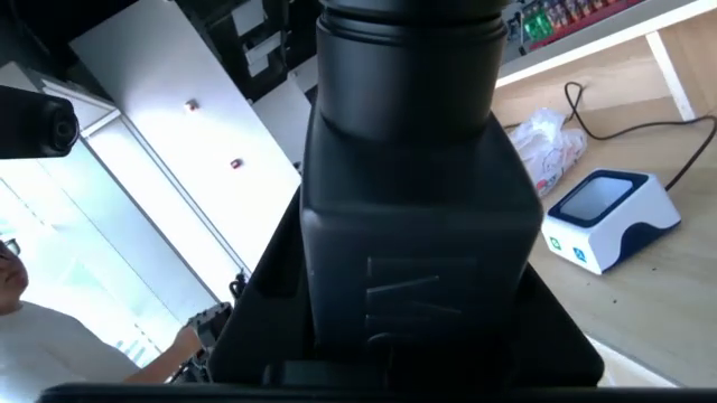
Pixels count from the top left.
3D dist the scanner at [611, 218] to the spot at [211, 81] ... 356.9 centimeters
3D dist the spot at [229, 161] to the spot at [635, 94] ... 325.3 centimeters
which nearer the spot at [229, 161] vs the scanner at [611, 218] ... The scanner at [611, 218]
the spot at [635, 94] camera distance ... 71.4 centimeters
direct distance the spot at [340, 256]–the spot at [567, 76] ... 96.1 centimeters
